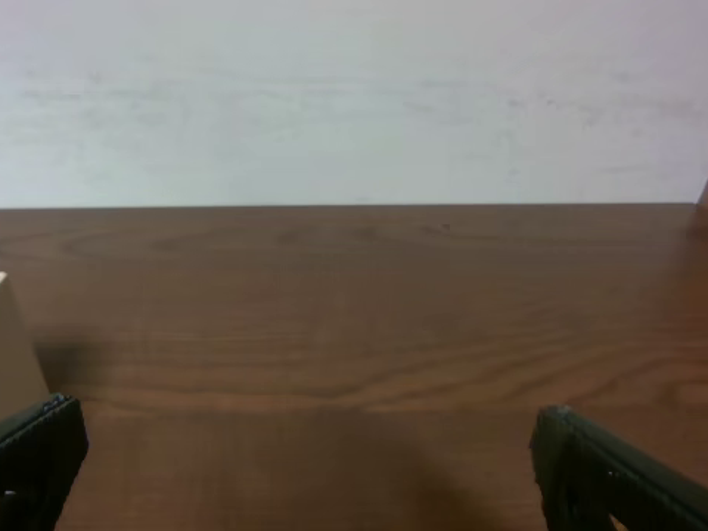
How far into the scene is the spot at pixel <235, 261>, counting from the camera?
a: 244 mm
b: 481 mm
b
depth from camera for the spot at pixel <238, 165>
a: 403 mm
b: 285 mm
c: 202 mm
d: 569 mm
d
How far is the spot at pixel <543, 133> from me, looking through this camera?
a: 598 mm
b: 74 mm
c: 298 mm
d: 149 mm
a
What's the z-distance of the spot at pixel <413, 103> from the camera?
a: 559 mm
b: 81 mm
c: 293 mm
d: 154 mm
a
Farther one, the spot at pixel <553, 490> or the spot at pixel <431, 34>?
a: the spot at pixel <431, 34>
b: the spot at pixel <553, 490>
a
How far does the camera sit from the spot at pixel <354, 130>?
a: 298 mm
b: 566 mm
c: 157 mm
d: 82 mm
b
